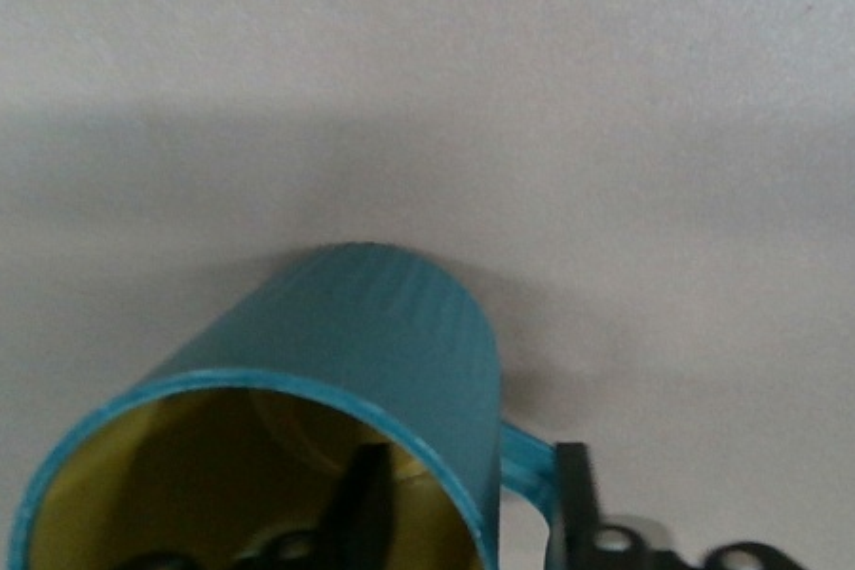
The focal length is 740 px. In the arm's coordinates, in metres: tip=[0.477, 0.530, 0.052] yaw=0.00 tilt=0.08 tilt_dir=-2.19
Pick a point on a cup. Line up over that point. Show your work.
Cup: pixel (316, 420)
Going straight down, the gripper lands at: (488, 387)
Error right in the picture ≈ -0.049 m
Error up in the picture ≈ -0.007 m
Picture right, in the arm's axes = (cos(yaw), sin(yaw)) = (cos(0.00), sin(0.00)) = (1.000, 0.000)
Picture up, in the arm's axes = (-sin(yaw), cos(yaw)) = (0.000, 1.000)
Move = error right × picture right + error up × picture up = -0.049 × (1.000, 0.000) + (-0.007) × (0.000, 1.000) = (-0.049, -0.007) m
New position = tip + move = (0.477, 0.530) + (-0.049, -0.007) = (0.428, 0.523) m
Distance to move = √((-0.049)² + (-0.007)²) = 0.049 m
Lined up before moving (within 0.02 m)? 0.049 ≥ 0.02, so no
